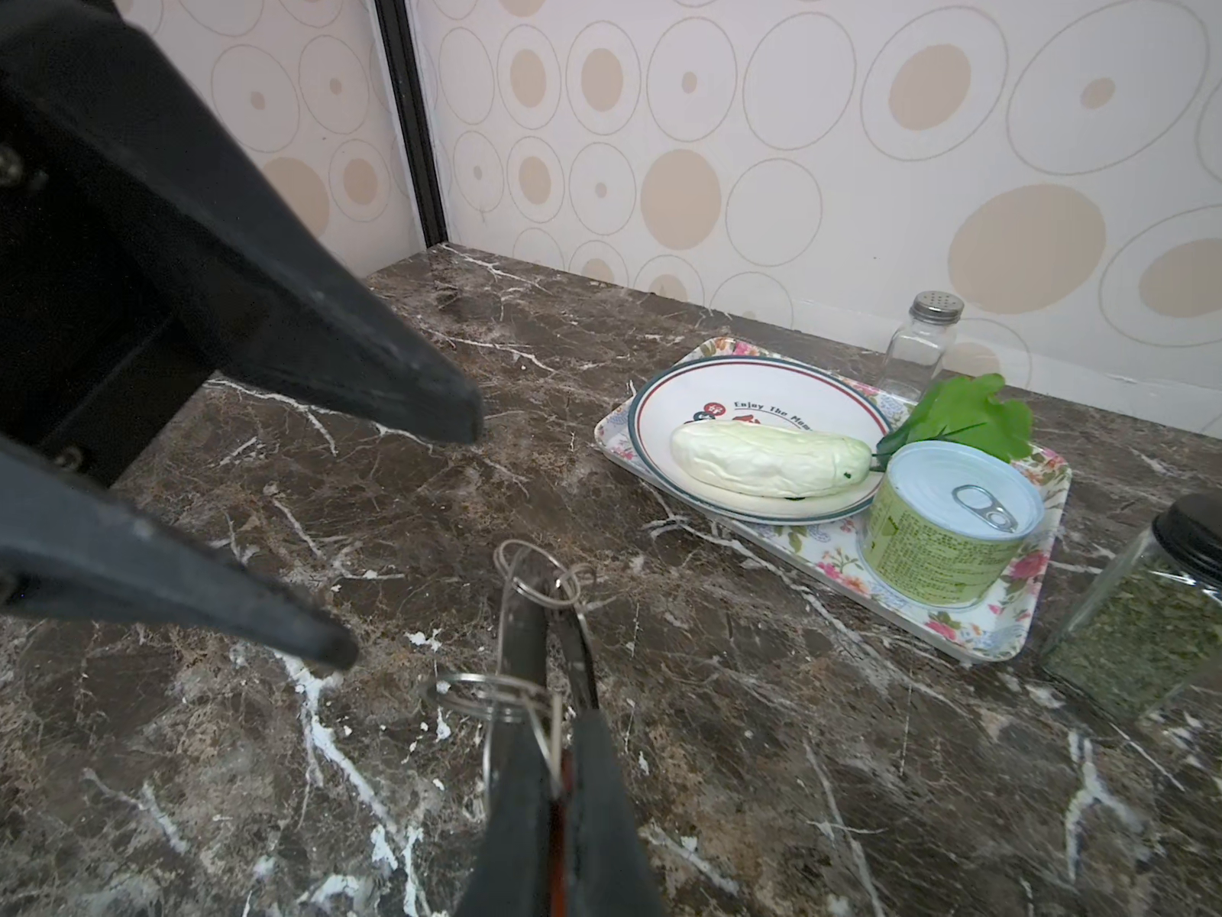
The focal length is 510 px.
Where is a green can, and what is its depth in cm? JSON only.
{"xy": [947, 533], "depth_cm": 27.5}
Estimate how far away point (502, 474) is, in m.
0.42
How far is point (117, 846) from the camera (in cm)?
24.4
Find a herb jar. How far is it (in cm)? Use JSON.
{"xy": [1161, 627], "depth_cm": 22.8}
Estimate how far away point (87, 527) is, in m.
0.06
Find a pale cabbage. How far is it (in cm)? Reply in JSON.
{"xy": [764, 460], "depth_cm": 34.4}
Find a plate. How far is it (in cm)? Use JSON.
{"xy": [764, 388], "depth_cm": 46.0}
